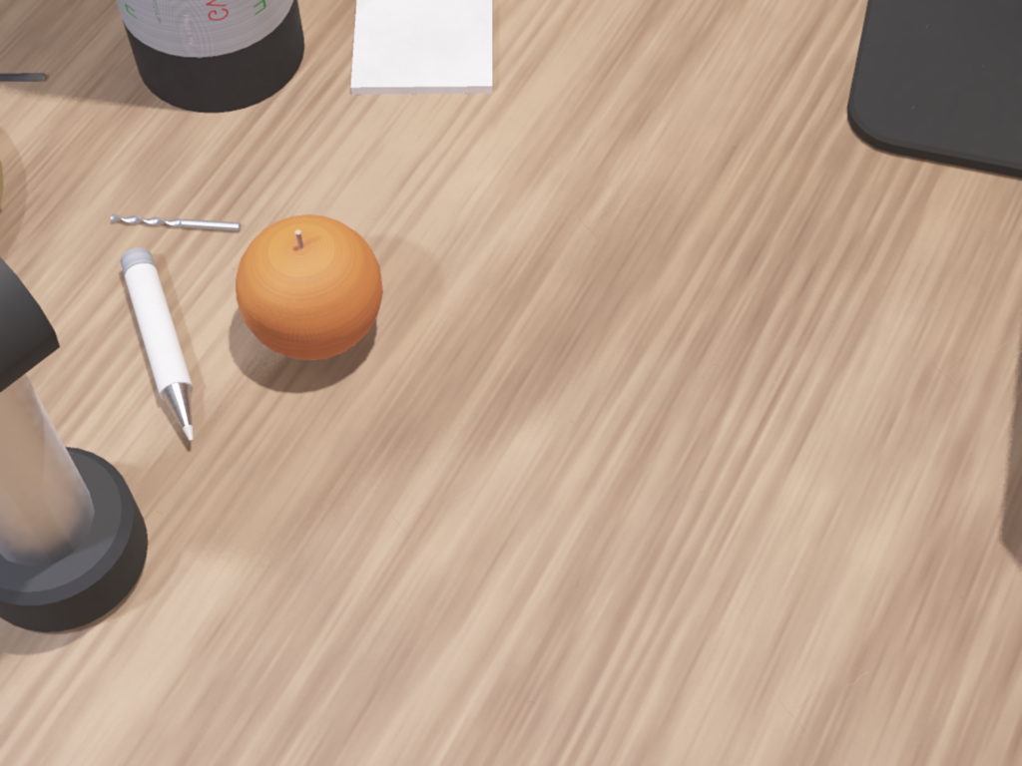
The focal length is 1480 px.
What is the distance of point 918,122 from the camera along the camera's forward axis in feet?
2.406

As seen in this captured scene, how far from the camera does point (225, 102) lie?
0.747 metres

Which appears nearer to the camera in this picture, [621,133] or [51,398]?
[51,398]

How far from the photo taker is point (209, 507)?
63.4 centimetres

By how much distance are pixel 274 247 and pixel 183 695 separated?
0.625 ft

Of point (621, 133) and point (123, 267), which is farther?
point (621, 133)

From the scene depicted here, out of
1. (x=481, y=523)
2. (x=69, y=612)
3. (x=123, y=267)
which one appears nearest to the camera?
(x=69, y=612)

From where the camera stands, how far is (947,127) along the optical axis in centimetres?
73.1

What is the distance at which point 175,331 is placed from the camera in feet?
2.202

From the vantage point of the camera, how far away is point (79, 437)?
0.653 m

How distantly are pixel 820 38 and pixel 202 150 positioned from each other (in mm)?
326

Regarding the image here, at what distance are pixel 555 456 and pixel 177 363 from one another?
0.567 feet

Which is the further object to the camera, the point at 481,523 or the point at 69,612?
the point at 481,523

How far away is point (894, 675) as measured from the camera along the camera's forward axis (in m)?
0.592

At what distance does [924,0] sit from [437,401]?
1.138 feet

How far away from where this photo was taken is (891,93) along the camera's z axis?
2.439 ft

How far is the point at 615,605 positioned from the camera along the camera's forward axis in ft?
1.996

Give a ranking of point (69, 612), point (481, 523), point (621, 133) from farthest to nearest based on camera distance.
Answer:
point (621, 133)
point (481, 523)
point (69, 612)

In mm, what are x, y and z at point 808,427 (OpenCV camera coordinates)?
(132, 20, 653)

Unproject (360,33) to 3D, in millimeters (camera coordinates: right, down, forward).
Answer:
(-79, -183, 774)

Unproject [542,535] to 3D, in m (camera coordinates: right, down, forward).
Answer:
(0.013, 0.064, 0.626)

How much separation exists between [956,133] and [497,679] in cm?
35.8

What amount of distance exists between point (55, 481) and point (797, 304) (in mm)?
341
